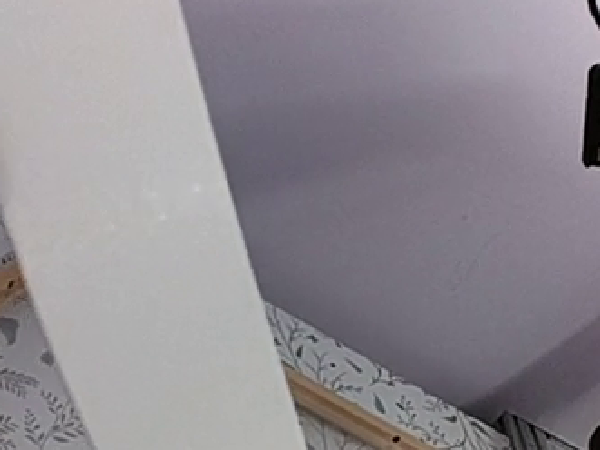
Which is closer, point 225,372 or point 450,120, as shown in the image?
point 225,372

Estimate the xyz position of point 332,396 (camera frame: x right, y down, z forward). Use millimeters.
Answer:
(28, 150, 526)

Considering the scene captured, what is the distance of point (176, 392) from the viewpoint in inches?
2.33

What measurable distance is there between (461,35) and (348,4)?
12.6 centimetres

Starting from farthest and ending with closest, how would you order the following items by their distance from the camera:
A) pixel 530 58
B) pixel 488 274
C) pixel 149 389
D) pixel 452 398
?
1. pixel 452 398
2. pixel 488 274
3. pixel 530 58
4. pixel 149 389

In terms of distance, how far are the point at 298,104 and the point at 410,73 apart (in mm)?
128

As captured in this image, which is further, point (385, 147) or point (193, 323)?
point (385, 147)

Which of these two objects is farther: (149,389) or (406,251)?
(406,251)

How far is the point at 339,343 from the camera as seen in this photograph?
0.744 m

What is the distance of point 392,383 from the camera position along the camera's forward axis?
0.663 metres

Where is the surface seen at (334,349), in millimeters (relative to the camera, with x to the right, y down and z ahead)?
(38, 137, 670)

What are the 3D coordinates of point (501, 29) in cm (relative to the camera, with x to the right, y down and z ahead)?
(21.6, -21.8, 63.2)

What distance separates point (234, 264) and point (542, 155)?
665mm

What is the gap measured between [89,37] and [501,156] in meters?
0.661

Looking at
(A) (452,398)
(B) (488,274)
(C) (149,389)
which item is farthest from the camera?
(A) (452,398)

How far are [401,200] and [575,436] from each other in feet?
1.352

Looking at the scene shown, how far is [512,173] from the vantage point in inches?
26.38

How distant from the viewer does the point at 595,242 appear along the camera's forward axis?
0.677m

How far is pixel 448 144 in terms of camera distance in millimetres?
671

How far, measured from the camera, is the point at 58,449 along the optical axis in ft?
1.142

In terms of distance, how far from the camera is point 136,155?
0.058 m

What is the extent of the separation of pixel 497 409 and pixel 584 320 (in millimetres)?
164

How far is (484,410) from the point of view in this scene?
2.469 ft
